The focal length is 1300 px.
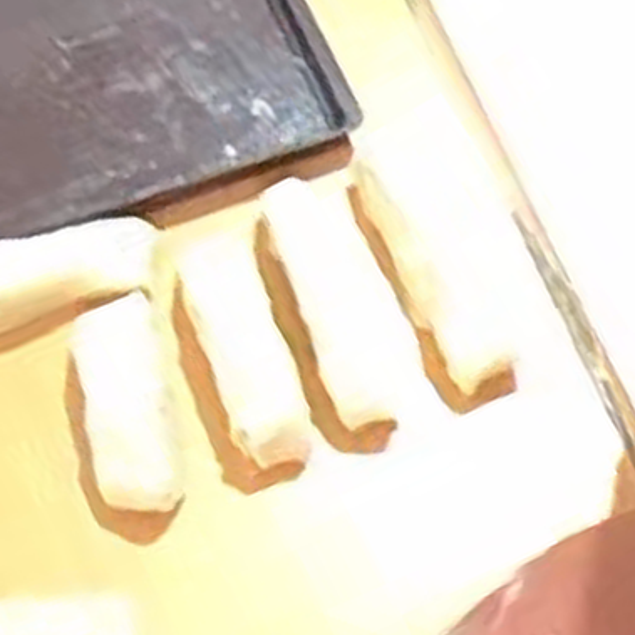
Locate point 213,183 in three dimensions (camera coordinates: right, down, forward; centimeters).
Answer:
(-4.9, -6.3, 61.9)

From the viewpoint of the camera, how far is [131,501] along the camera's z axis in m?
0.544

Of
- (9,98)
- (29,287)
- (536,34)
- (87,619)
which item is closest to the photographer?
(87,619)

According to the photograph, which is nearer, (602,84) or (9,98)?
(9,98)

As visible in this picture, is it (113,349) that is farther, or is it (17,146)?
(17,146)

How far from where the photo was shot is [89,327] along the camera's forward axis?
1.872 ft

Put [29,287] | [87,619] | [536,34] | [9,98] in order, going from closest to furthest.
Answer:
[87,619] < [29,287] < [9,98] < [536,34]

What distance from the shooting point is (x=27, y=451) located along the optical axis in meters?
0.586

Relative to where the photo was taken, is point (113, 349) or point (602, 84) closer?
point (113, 349)

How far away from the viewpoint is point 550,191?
1.926m

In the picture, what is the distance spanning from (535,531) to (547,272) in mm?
126

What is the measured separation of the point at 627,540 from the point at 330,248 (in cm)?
20.3

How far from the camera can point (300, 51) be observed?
669 millimetres

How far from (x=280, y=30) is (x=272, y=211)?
0.369ft

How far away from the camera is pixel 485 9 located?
1.771m

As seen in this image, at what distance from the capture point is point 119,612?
52.9 cm

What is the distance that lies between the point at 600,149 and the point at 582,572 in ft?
5.057

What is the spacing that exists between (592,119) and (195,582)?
1512 millimetres

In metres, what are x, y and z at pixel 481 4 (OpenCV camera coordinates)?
(0.222, -0.424, 1.764)

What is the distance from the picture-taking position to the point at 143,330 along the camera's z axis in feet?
1.894

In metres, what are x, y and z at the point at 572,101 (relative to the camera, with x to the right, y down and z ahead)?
(0.373, -0.316, 1.904)

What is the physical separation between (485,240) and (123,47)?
0.701 ft

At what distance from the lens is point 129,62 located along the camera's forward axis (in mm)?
665
